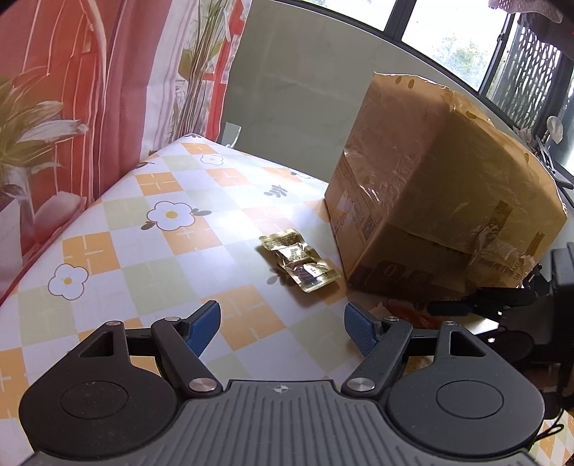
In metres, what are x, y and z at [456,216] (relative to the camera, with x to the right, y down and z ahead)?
(0.170, -0.025, 0.219)

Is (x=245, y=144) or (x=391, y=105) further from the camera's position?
(x=245, y=144)

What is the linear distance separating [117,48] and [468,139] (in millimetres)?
384

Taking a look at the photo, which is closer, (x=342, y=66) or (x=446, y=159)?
(x=446, y=159)

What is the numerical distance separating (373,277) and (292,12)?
1.365 m

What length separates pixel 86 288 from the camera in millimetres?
185

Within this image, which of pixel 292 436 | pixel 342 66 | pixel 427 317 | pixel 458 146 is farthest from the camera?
pixel 342 66

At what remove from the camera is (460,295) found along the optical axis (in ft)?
0.972

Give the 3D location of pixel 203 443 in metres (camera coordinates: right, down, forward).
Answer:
(-0.016, 0.040, 0.041)

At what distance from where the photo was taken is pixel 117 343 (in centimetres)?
7.3

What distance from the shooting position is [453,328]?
0.267 feet

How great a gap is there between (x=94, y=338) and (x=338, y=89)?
1468 mm

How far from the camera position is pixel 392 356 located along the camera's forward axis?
0.232ft

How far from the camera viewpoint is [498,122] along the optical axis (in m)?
1.211

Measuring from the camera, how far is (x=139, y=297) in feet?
0.659

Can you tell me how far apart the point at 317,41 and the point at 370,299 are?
4.350 feet

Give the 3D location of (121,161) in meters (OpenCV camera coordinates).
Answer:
(-0.250, -0.127, 0.351)

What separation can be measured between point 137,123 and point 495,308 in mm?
544

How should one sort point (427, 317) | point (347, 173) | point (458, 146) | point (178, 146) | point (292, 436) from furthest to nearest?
point (178, 146), point (347, 173), point (427, 317), point (458, 146), point (292, 436)

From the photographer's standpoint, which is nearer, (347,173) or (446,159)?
(446,159)

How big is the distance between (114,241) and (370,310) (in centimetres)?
27.9

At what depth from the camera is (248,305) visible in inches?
9.24

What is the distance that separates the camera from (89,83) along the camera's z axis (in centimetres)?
20.1
